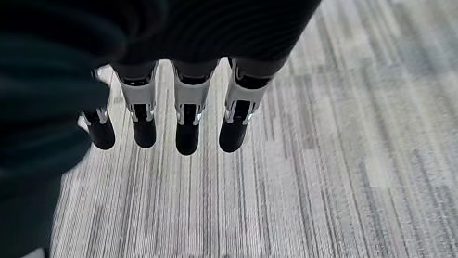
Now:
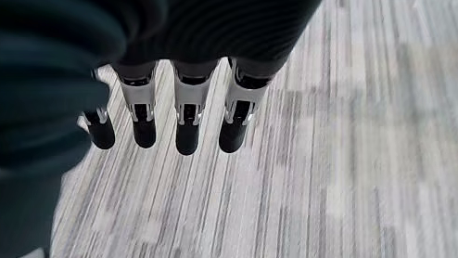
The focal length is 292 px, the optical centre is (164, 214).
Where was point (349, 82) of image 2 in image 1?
[354, 53]
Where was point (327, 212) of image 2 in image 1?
[372, 186]
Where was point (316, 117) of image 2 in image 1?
[331, 94]
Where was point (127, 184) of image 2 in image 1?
[158, 203]
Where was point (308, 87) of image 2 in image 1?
[314, 68]
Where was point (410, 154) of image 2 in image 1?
[440, 108]
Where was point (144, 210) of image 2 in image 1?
[181, 224]
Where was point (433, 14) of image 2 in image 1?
out of view
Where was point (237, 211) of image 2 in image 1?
[276, 204]
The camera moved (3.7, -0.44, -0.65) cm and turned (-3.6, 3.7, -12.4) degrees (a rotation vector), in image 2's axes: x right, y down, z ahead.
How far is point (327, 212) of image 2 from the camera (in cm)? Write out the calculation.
Same point in image 1: (372, 186)
Lens distortion: small
With the camera's turn undone = (372, 186) rotated by (3.6, -3.7, 12.4) degrees = (348, 211)
Shift in x = 348 - 327 = 21 px
Pixels from centre = 348 - 164 = 184 px
Depth = (focal length · move right - pixels from centre · move ahead) / shift = (292 · 3.7 - 184 · (-0.65)) / 21 = (1080.4 - (-119.6)) / 21 = 1200 / 21 = 57.1 cm
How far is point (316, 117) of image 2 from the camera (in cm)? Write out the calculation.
Same point in image 1: (331, 94)
Lens distortion: small
With the camera's turn undone = (331, 94) rotated by (3.6, -3.7, 12.4) degrees = (334, 114)
Shift in x = 334 - 316 = 18 px
Pixels from centre = 334 - 164 = 170 px
Depth = (focal length · move right - pixels from centre · move ahead) / shift = (292 · 3.7 - 170 · (-0.65)) / 18 = (1080.4 - (-110.5)) / 18 = 1190.9 / 18 = 66.2 cm
